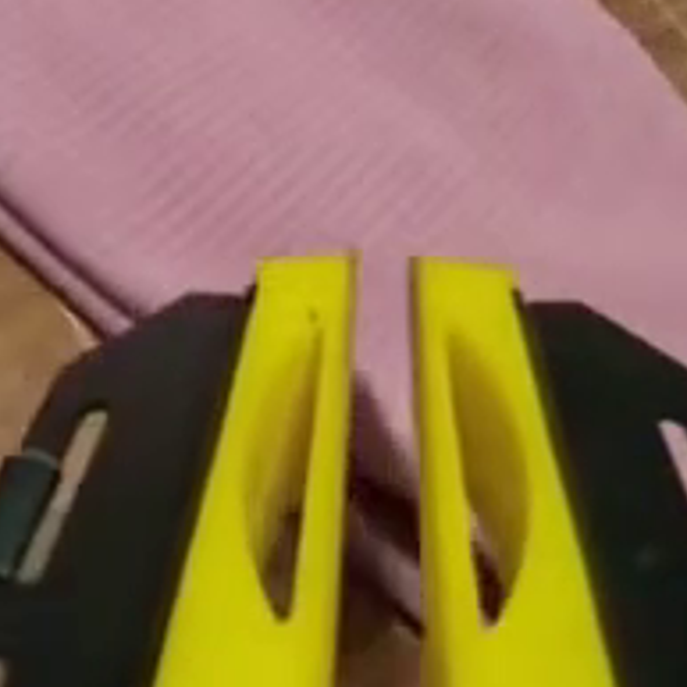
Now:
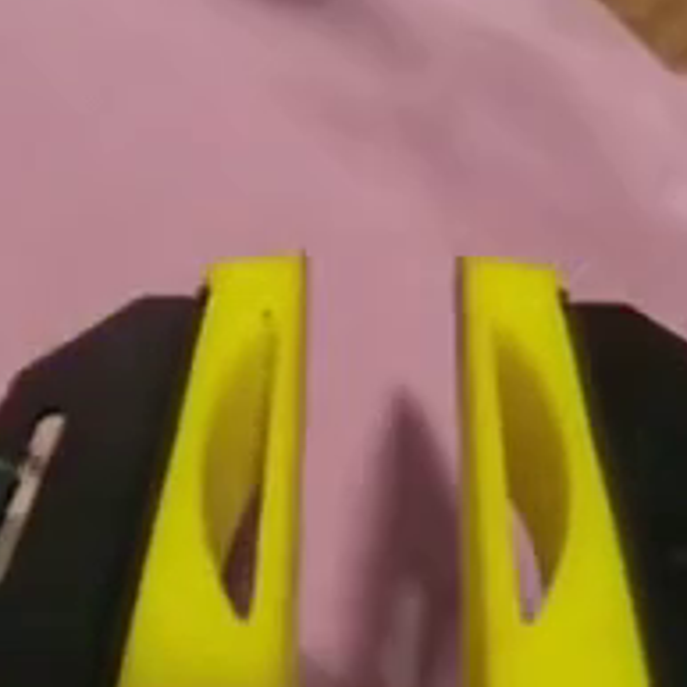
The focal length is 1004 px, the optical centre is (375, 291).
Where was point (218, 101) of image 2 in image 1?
out of view
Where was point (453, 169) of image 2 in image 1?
out of view
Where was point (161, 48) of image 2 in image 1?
out of view
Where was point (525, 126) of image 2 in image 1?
out of view
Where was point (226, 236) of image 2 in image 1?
out of view
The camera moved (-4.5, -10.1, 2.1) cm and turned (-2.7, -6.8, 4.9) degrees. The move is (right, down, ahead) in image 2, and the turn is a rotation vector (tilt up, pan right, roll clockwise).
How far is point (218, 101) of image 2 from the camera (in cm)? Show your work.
Match in image 1: out of view, so can't triangulate
Estimated depth ~ 25.6 cm
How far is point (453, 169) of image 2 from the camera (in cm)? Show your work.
Match in image 1: out of view, so can't triangulate
Estimated depth ~ 26.5 cm
